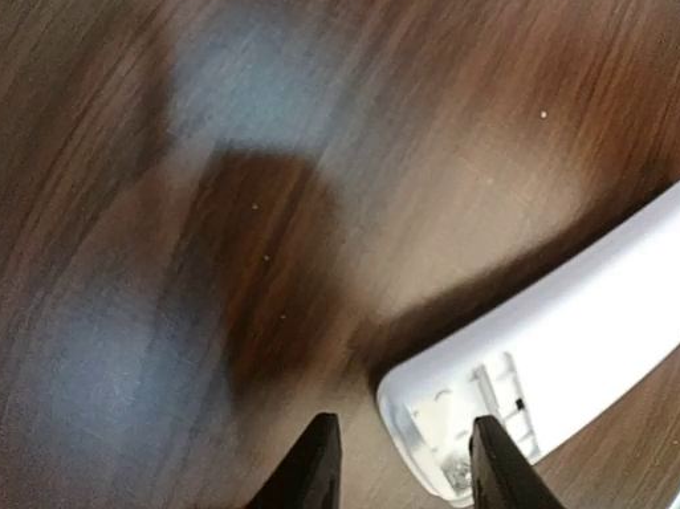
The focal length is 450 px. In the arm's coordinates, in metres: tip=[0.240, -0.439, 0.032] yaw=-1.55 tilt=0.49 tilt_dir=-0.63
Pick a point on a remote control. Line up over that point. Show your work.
Remote control: at (587, 325)
Where the gripper would land: (389, 409)
Offset right in the picture ≈ 0.055 m
Offset up in the picture ≈ 0.018 m
Picture right, in the arm's axes = (cos(yaw), sin(yaw)) = (cos(-1.55), sin(-1.55)) = (0.021, -1.000)
Picture up, in the arm's axes = (-sin(yaw), cos(yaw)) = (1.000, 0.021)
Move = offset right * picture right + offset up * picture up = 0.055 * (0.021, -1.000) + 0.018 * (1.000, 0.021) = (0.019, -0.055) m
New position = tip + move = (0.240, -0.439) + (0.019, -0.055) = (0.259, -0.494) m
Distance to move = sqrt(0.019^2 + (-0.055)^2) = 0.058 m
Lined up before the move (within 0.02 m)? 0.058 >= 0.02, so no
